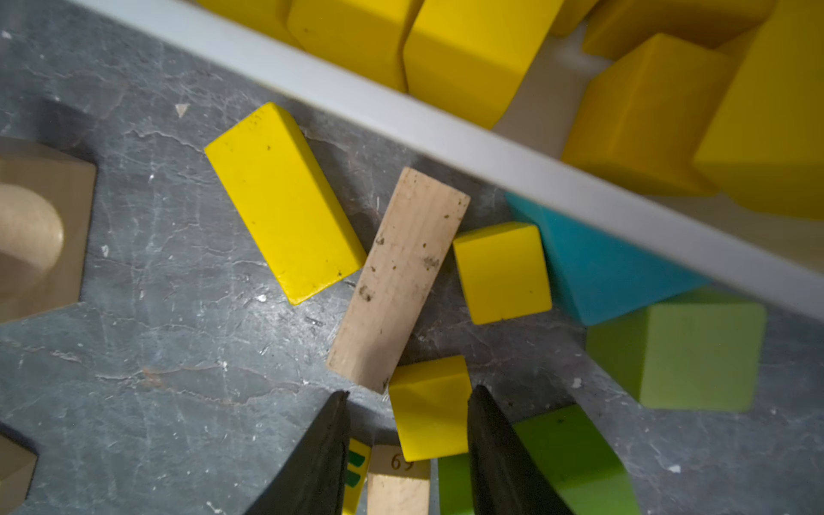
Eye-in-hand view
Centering the tool tip on the loose yellow block @ column 430, row 420 calls for a sideways translation of 1 centimetre to the right.
In the wrist camera image, pointing straight at the loose yellow block @ column 430, row 420 requires the gripper to move down.
